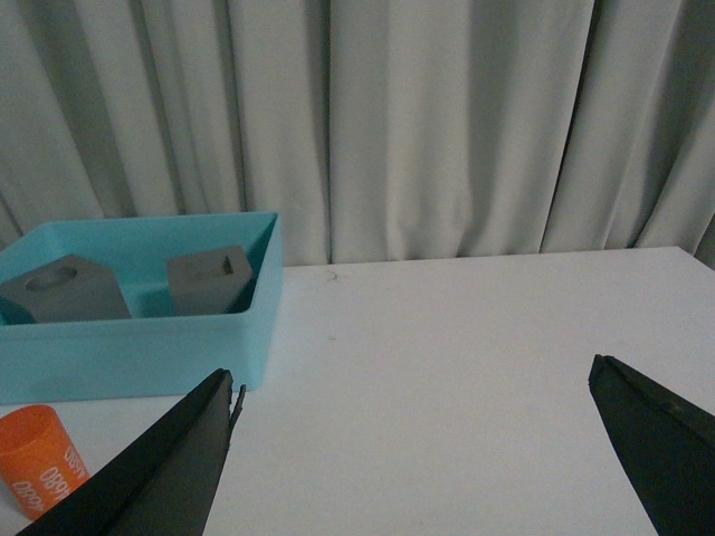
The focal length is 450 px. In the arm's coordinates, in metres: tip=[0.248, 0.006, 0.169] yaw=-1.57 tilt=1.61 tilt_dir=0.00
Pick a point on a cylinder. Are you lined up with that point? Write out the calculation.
Cylinder: at (39, 458)
Going straight down, the gripper lands: below the image
Gap right in the image ~ -0.242 m
Gap up in the image ~ 0.140 m
Image right, in the arm's axes = (cos(yaw), sin(yaw)) = (cos(-1.57), sin(-1.57)) = (0.001, -1.000)
Image up, in the arm's axes = (-sin(yaw), cos(yaw)) = (1.000, 0.001)
Move = gap right * image right + gap up * image up = -0.242 * (0.001, -1.000) + 0.140 * (1.000, 0.001) = (0.140, 0.242) m
New position = tip + move = (0.248, 0.006) + (0.140, 0.242) = (0.388, 0.248) m
Distance to move = sqrt(0.140**2 + 0.242**2) = 0.280 m
Lined up (within 0.02 m)? 0.280 >= 0.02, so no
